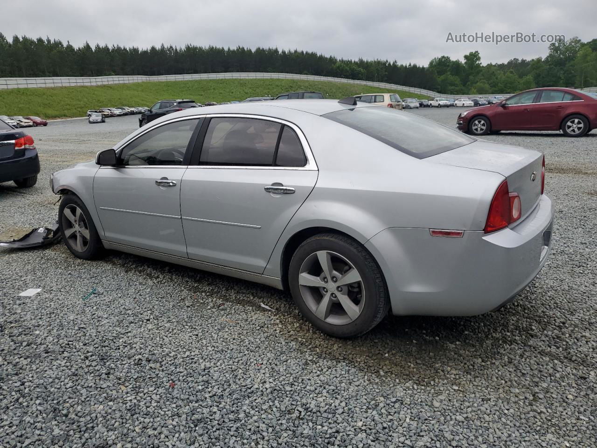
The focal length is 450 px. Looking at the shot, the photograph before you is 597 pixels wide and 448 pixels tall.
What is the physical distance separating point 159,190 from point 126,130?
2417 cm

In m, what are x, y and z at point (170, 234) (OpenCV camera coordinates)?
(-1.10, 0.09, 3.87)

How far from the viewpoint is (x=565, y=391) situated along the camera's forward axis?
2.45 meters

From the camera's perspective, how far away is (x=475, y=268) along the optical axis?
250 centimetres

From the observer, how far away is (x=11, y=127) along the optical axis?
27.8ft

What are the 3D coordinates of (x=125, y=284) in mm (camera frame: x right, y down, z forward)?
(-1590, 556, 4141)

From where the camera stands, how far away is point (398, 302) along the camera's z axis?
2.74 m

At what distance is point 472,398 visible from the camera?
8.00 feet

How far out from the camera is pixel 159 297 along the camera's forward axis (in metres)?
3.83

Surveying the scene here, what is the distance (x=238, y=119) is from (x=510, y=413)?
2.71 m

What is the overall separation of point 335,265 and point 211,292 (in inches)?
55.6

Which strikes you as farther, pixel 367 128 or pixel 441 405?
pixel 367 128

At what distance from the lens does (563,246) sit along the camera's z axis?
4.64 m

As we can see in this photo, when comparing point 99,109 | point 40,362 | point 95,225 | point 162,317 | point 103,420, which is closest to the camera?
point 103,420

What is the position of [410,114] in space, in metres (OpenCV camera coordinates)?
(1.00, -0.97, 4.00)

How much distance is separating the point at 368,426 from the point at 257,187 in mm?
1723

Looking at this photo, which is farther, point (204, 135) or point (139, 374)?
point (204, 135)

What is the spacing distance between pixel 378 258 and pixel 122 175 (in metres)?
2.64

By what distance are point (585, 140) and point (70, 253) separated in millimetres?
13645

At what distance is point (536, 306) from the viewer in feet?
11.2

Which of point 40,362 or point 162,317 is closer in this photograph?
point 40,362

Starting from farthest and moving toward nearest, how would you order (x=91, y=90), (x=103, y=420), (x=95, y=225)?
(x=91, y=90), (x=95, y=225), (x=103, y=420)

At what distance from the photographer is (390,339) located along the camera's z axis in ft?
10.0
